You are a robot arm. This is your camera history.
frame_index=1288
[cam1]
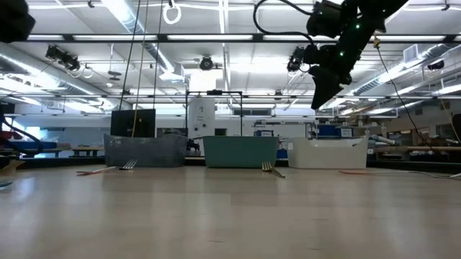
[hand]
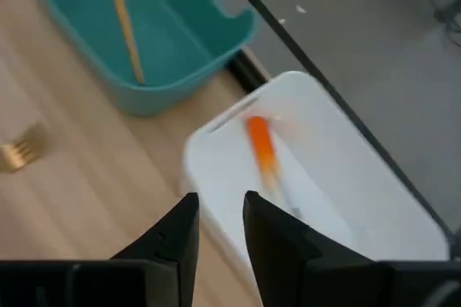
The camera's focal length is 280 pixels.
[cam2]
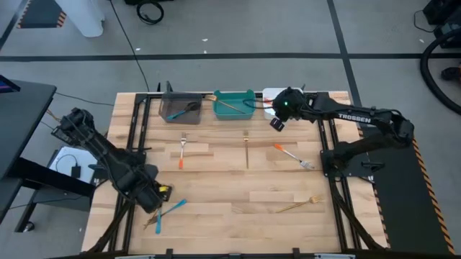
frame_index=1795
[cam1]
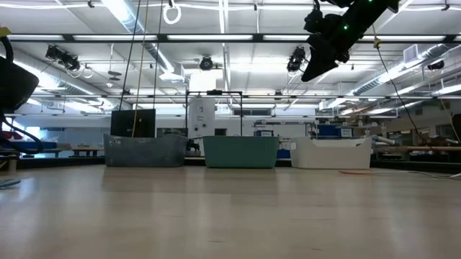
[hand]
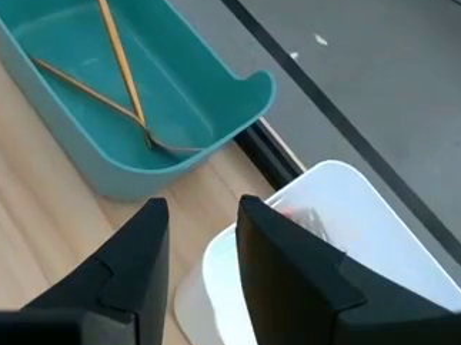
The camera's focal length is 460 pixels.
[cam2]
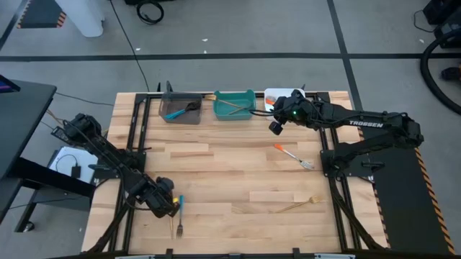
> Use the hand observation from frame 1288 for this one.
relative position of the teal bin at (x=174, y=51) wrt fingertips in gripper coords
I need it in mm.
Travel 36 millimeters left, 56 millimeters up and 222 millimeters forward.
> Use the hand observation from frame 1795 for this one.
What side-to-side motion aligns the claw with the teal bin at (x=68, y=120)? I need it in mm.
Looks like 69 millimeters left.
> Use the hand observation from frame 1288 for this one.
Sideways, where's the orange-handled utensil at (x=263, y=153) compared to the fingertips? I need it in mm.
It comes to 56 millimeters right.
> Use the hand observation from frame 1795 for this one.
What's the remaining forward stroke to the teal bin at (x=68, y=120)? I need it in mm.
The teal bin at (x=68, y=120): 169 millimeters.
